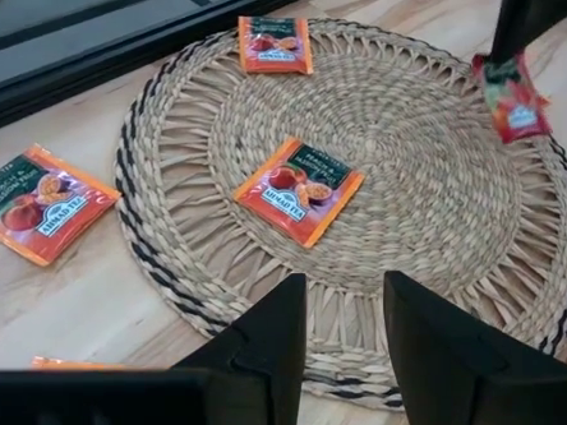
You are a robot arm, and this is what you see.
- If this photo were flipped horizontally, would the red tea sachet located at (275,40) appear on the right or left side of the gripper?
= right
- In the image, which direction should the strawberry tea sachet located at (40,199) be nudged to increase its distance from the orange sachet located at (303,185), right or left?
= left
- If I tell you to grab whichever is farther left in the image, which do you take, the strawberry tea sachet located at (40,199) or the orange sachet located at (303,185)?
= the strawberry tea sachet
